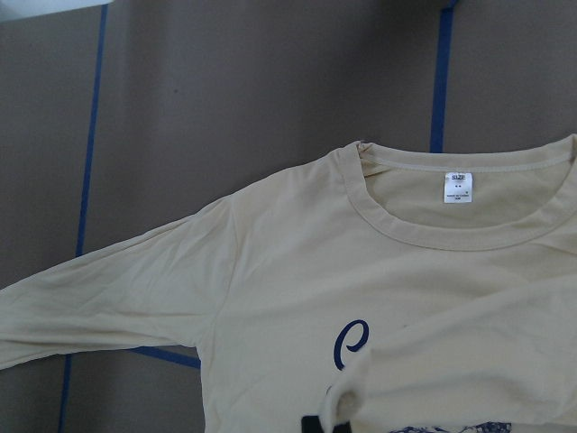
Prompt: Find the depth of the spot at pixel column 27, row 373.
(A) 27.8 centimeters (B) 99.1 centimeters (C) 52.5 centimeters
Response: (C)

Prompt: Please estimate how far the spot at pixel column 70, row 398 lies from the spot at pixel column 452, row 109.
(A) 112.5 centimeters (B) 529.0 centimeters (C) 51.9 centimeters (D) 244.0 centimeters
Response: (C)

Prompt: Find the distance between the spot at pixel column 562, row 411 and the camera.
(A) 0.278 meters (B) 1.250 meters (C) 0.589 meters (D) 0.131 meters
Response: (A)

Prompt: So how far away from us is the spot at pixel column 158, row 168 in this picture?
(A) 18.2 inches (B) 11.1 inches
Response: (A)

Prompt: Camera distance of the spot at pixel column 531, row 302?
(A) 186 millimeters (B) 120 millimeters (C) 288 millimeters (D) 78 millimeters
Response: (C)

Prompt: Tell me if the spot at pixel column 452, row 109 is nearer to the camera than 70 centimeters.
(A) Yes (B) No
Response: (A)

